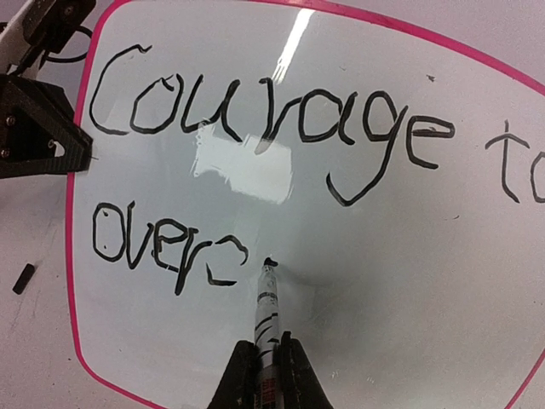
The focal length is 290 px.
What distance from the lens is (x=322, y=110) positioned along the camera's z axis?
0.127 meters

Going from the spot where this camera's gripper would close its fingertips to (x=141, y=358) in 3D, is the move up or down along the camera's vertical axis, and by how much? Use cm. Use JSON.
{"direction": "down", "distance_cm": 5.3}

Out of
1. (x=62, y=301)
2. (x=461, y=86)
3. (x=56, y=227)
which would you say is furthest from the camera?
(x=56, y=227)

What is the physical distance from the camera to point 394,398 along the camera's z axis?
147 millimetres

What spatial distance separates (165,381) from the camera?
170mm

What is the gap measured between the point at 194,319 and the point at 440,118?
0.552 feet

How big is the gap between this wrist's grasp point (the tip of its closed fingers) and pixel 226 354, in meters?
0.078

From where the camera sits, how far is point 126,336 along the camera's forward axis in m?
0.168

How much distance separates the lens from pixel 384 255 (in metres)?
0.134

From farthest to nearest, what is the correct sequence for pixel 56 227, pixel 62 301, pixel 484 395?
pixel 56 227, pixel 62 301, pixel 484 395

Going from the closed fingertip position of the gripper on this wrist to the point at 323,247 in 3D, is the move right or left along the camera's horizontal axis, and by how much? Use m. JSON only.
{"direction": "right", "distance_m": 0.025}

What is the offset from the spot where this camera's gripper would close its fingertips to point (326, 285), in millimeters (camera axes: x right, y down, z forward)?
(28, -12, 47)

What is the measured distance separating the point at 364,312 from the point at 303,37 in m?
0.140

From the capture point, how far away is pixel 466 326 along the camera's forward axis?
0.133m

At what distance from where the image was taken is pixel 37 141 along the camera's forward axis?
0.517 ft

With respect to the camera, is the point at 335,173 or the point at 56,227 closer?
the point at 335,173

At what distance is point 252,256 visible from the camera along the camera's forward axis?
0.144 meters

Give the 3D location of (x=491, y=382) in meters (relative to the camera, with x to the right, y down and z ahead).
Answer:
(0.158, 0.123, 0.136)

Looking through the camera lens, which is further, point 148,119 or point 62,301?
point 62,301

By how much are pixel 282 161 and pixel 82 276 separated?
15.0 cm

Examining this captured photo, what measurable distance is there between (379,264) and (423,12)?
0.129 metres

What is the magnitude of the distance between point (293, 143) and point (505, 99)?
0.383 feet

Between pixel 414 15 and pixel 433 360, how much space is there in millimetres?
191

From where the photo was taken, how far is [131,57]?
135mm

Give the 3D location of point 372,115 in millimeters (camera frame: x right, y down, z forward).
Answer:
(49, -41, 123)

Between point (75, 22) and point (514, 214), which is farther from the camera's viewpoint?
point (75, 22)

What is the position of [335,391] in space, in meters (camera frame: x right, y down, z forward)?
(0.043, 0.114, 0.152)
